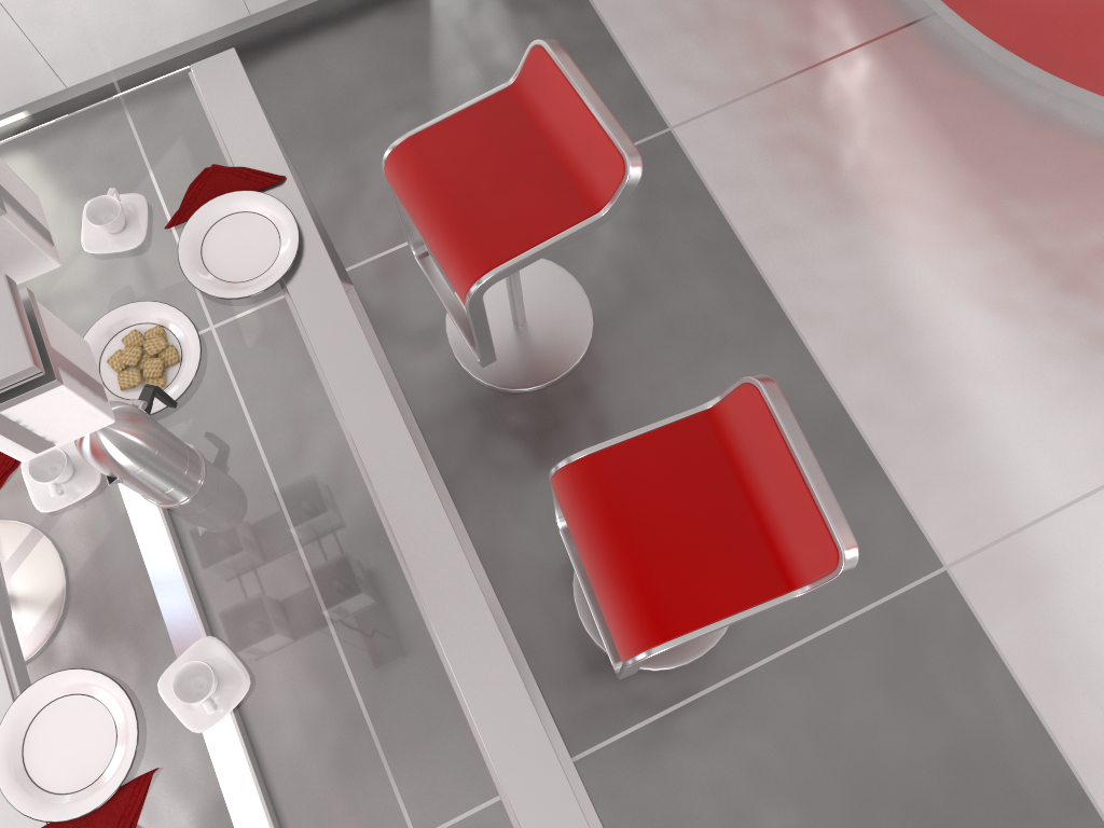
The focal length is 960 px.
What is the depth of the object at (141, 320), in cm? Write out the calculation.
Endpoints: (85, 339), (199, 339)
Real size ~ 19.5 cm
Apparent size = 199 - 85 = 114 px
Distance from the camera = focal length * real size / apparent size = 960 * 19.5 / 114 = 164.2 cm
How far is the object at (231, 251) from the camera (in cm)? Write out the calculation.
Endpoints: (179, 244), (299, 244)
Real size ~ 21.3 cm
Apparent size = 299 - 179 = 120 px
Distance from the camera = focal length * real size / apparent size = 960 * 21.3 / 120 = 170.4 cm
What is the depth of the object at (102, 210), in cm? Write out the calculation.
Endpoints: (110, 188), (110, 233)
Real size ~ 8.0 cm
Apparent size = 233 - 188 = 45 px
Distance from the camera = focal length * real size / apparent size = 960 * 8.0 / 45 = 170.7 cm
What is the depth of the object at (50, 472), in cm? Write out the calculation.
Endpoints: (38, 455), (63, 494)
Real size ~ 7.4 cm
Apparent size = sqrt((63 - 38)**2 + (494 - 455)**2) = 46 px
Distance from the camera = focal length * real size / apparent size = 960 * 7.4 / 46 = 154.4 cm
